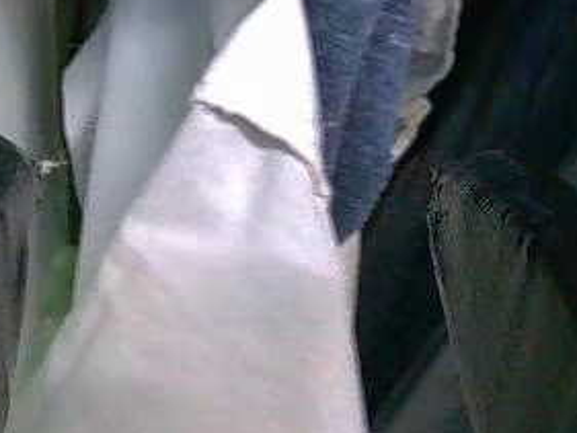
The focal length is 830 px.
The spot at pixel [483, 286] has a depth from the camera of 3.7 inches.
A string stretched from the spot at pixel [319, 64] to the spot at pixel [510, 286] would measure 3.4 inches.
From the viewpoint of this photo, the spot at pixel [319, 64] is 6.4 inches away.
